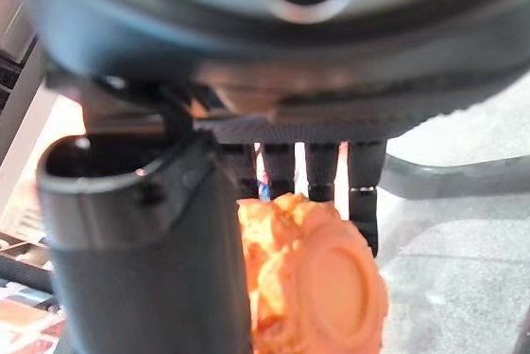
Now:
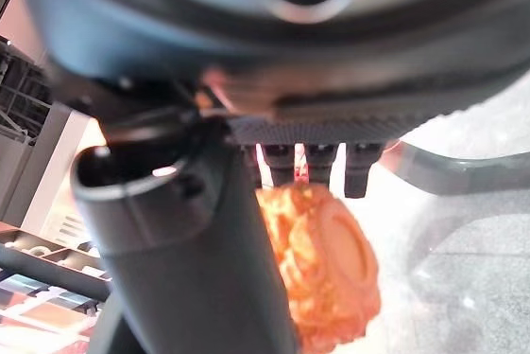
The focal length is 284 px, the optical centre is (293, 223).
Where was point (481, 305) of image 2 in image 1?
[440, 305]
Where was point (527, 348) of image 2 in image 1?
[481, 347]
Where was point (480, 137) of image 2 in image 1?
[445, 145]
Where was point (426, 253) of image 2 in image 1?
[393, 254]
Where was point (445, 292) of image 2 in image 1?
[408, 293]
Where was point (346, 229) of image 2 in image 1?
moved
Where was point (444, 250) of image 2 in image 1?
[409, 251]
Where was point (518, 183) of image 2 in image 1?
[477, 190]
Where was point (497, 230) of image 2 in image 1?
[457, 234]
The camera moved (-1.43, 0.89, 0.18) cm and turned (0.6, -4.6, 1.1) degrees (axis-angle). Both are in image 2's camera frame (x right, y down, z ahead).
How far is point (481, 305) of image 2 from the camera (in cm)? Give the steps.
In image 1: (440, 305)
Lens distortion: small
Corrected for the turn = (440, 305) rotated by (-0.6, 4.6, -1.1) degrees = (472, 309)
Shift in x = 472 - 481 = -9 px, too small to triangulate
Estimated depth ≈ 55.3 cm
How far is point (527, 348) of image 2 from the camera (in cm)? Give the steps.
In image 1: (481, 347)
Lens distortion: small
Corrected for the turn = (481, 347) rotated by (-0.6, 4.6, -1.1) degrees = (519, 354)
Shift in x = 519 - 527 = -8 px, too small to triangulate
Estimated depth ≈ 46.1 cm
